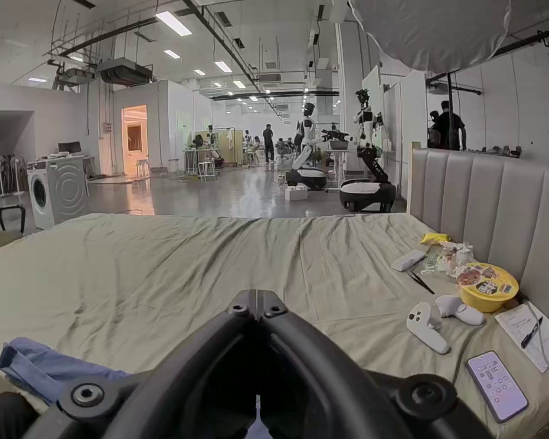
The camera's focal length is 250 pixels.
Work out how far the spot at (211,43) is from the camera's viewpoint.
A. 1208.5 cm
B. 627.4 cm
B. 627.4 cm

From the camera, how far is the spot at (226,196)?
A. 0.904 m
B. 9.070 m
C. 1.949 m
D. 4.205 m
D. 4.205 m

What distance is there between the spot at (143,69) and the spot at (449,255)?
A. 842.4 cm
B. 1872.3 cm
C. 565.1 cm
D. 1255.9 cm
A. 842.4 cm

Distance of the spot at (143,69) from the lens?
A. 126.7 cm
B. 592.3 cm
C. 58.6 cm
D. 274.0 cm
B. 592.3 cm

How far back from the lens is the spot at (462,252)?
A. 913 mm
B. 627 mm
B. 627 mm

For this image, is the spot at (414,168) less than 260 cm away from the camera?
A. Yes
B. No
A. Yes

